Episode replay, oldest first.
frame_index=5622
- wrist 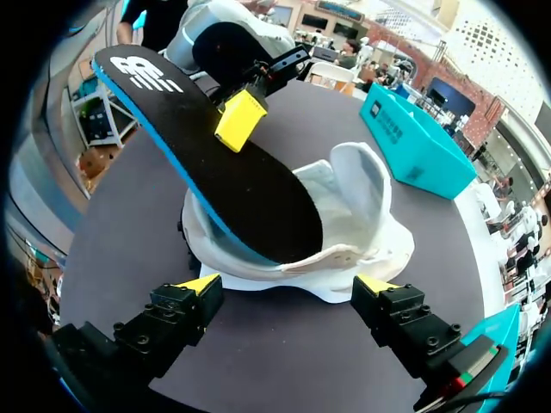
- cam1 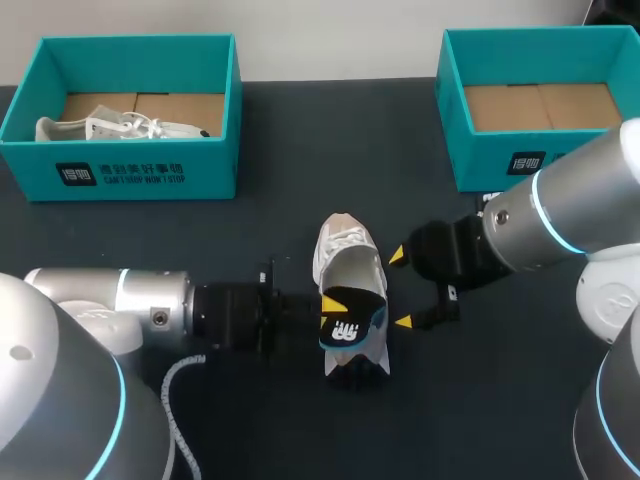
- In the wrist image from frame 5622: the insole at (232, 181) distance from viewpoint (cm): 9.6
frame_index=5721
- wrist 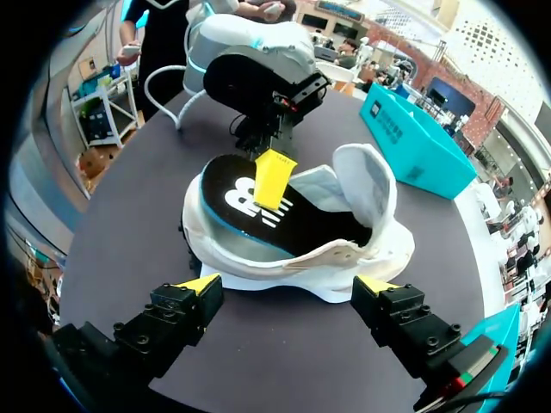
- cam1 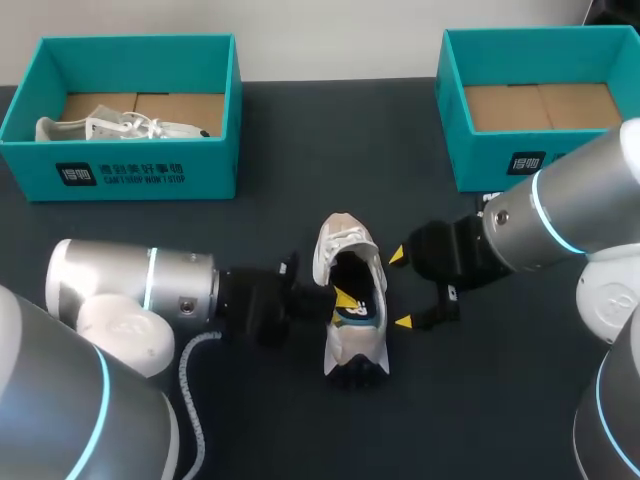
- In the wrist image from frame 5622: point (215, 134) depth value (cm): 9.5
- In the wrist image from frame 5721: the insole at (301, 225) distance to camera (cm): 14.4
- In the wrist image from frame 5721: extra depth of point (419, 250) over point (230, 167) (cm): 15.1
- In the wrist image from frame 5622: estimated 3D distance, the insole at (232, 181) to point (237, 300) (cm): 14.8
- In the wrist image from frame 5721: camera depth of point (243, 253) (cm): 13.0
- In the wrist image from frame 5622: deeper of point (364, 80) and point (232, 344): point (364, 80)
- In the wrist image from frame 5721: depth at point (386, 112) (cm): 40.4
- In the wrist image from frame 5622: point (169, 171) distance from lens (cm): 25.6
